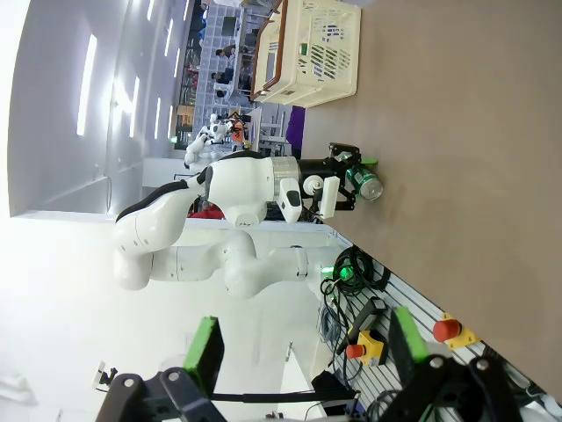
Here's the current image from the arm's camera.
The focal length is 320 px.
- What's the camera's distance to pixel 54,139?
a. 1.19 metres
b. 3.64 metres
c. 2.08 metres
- c. 2.08 metres
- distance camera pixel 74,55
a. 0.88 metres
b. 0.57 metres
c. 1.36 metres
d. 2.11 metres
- d. 2.11 metres
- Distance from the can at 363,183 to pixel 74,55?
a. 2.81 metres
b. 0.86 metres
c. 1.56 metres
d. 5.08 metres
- a. 2.81 metres
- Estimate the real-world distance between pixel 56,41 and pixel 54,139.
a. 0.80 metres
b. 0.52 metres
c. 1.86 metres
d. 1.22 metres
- a. 0.80 metres
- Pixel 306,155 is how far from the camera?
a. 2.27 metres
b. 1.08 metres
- b. 1.08 metres
